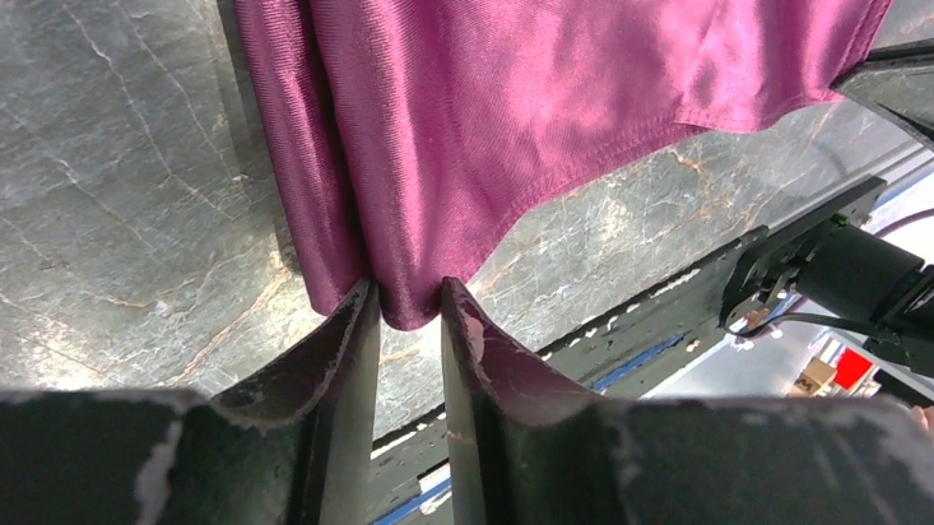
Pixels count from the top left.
Please say whether the cloth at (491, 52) lies to the right of the robot's hand. Yep.
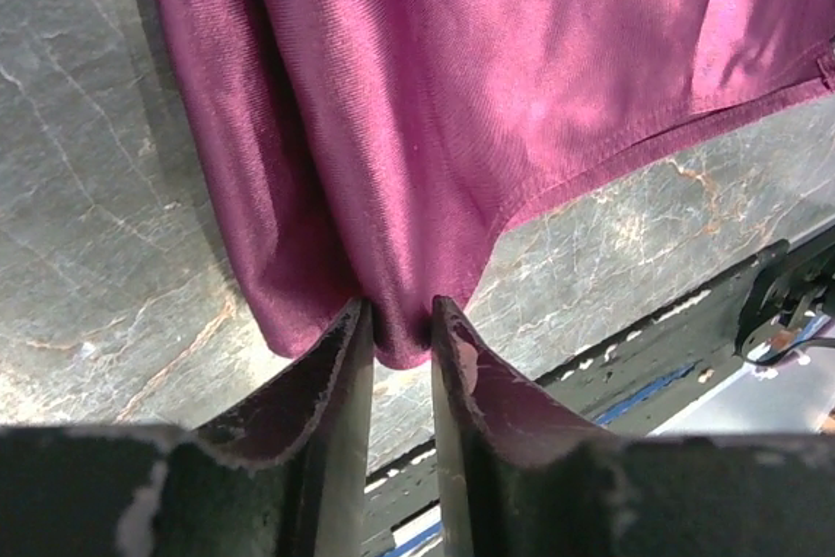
Please say whether the cloth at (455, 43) lies to the right of the robot's hand. Yep.
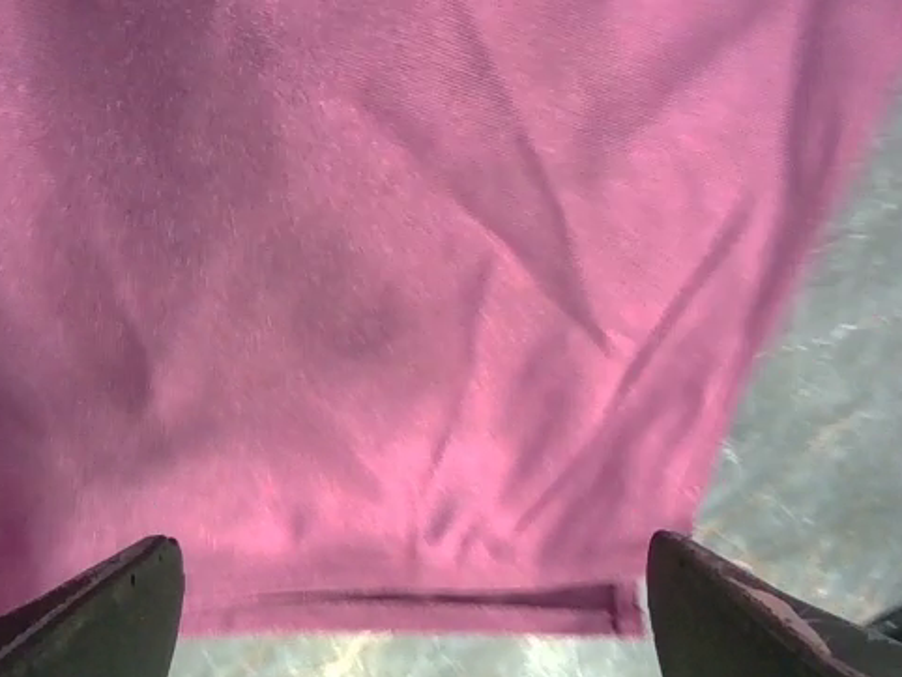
Please say whether the cloth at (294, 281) lies to the right of the robot's hand. Nope.
